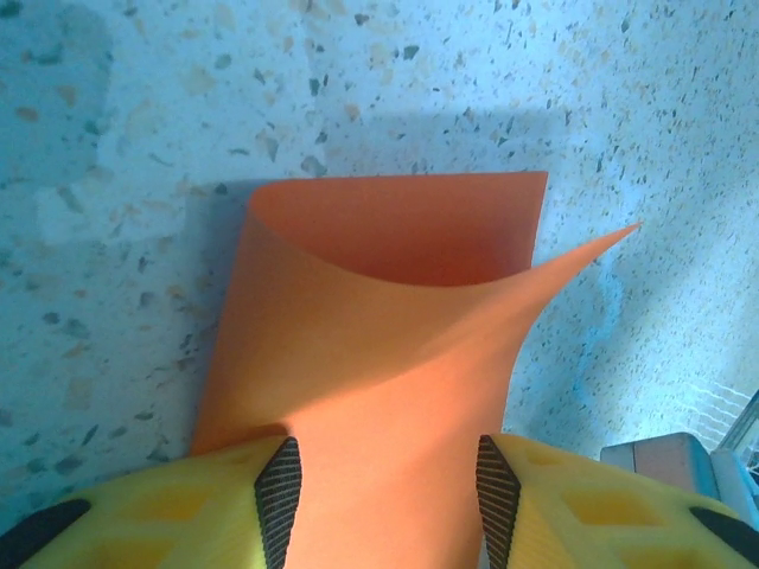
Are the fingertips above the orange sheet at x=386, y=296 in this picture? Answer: Nope.
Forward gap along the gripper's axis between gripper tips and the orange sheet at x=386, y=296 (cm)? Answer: About 1.6 centimetres, forward only.
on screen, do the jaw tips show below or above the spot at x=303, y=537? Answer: The jaw tips appear above the spot at x=303, y=537 in the picture.
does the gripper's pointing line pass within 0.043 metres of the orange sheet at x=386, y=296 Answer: yep
